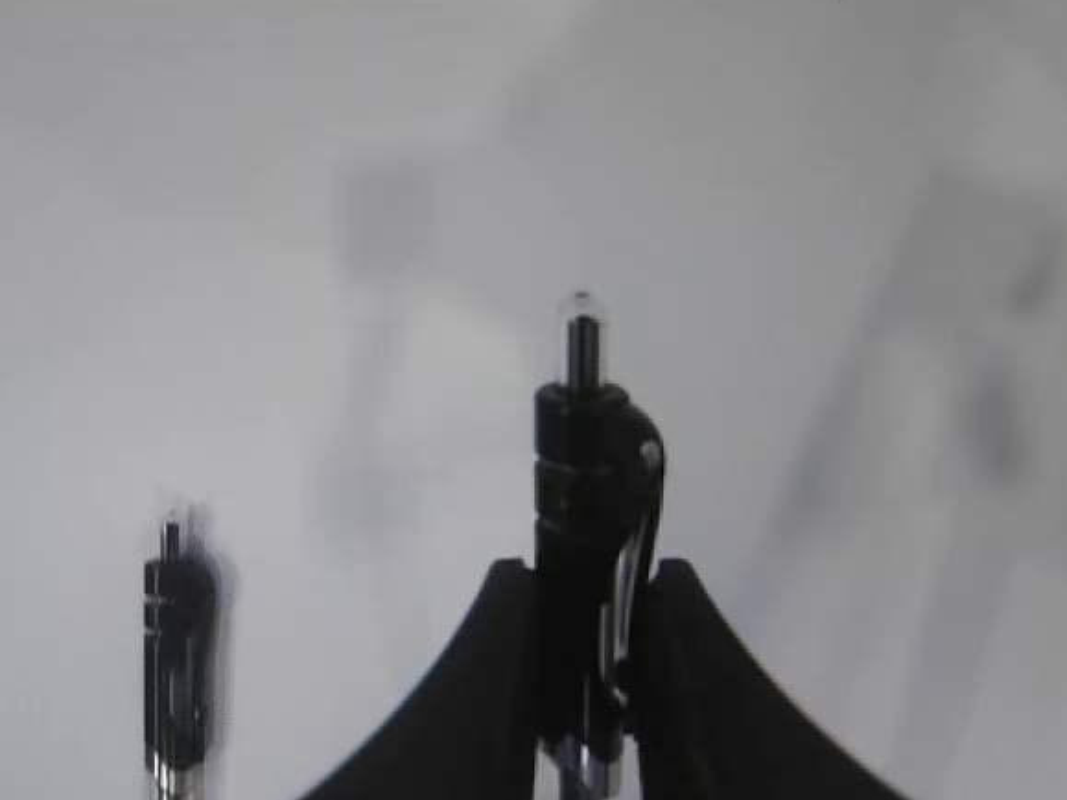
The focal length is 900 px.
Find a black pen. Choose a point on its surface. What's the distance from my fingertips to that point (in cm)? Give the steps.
Where the fingertips would meet: pixel (585, 586), depth ≈ 12.1 cm
Black pen: pixel (177, 583), depth ≈ 21.8 cm
Ahead = object depth − fingertip depth = 21.8 − 12.1 = 9.7 cm
Right of the fingertips ≈ -9.8 cm
Down from the fingertips ≈ 1.9 cm
Total distance = √(ahead² + right² + down²) = √(9.7² + (-9.8)² + 1.9²) = 13.9 cm
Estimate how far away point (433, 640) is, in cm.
21.9
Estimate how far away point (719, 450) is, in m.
0.207
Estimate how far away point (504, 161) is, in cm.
21.1
